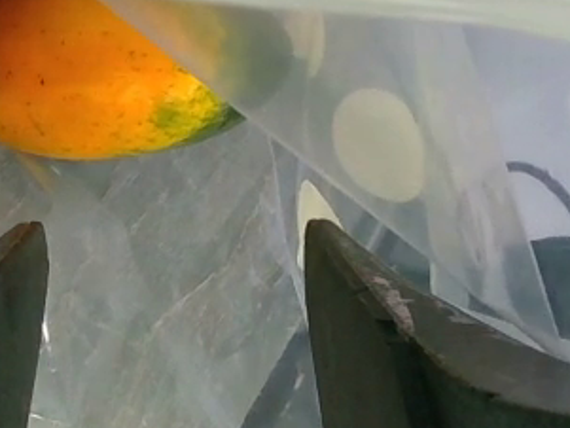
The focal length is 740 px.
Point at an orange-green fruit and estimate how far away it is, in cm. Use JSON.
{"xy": [72, 86], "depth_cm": 18.5}
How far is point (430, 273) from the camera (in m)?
0.453
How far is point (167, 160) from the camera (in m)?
0.291
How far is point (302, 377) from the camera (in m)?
0.373
